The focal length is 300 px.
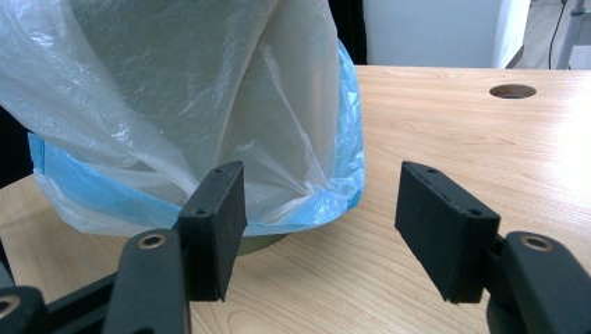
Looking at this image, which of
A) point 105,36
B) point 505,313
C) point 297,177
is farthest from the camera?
point 297,177

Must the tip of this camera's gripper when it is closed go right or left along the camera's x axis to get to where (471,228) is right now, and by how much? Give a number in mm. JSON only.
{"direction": "right", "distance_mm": 33}

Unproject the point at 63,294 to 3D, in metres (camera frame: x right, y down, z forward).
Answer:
(-0.192, 0.106, 0.250)

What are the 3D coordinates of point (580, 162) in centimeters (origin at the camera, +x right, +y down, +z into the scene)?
(24.6, -0.5, 25.8)

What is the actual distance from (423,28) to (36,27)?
6.147ft

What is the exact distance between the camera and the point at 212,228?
72mm

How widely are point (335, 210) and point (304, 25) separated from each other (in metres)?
0.112

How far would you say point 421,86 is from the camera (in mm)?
459

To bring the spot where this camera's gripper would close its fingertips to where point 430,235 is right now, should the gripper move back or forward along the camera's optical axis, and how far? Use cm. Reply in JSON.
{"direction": "back", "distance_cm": 2.7}

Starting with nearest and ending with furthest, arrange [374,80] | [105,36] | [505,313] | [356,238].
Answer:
1. [505,313]
2. [105,36]
3. [356,238]
4. [374,80]

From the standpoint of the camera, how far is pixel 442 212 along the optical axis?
79mm

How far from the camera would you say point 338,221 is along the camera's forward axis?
0.257 m

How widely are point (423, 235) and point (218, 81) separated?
128 mm

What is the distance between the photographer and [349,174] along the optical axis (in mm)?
211

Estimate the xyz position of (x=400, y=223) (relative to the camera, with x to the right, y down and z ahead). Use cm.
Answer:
(3.8, 2.0, 10.8)

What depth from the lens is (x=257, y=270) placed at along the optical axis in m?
0.230

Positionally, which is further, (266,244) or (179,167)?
(266,244)

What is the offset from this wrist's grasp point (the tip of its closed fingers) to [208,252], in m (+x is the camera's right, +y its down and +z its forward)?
(-0.030, 0.012, -0.039)

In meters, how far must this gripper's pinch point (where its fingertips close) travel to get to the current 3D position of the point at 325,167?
0.094

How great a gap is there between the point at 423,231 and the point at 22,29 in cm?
19.8

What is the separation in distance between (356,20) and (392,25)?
21.4 centimetres

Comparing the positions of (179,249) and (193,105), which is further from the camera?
(193,105)

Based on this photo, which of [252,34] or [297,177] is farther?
[297,177]

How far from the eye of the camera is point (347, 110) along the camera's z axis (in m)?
0.228

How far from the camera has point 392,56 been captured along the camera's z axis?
1.860 metres

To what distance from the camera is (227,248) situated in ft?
0.273
